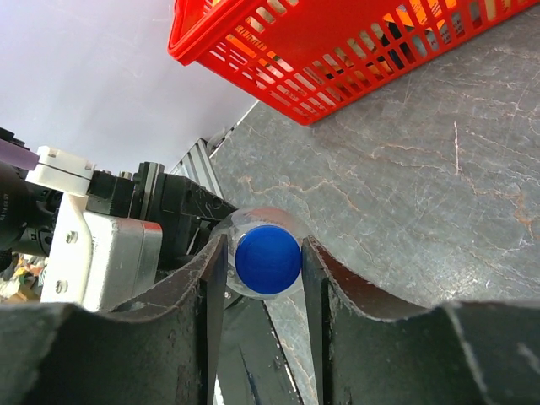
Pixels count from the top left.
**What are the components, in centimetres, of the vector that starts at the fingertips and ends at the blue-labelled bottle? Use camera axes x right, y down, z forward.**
0.1, -0.4, -0.5

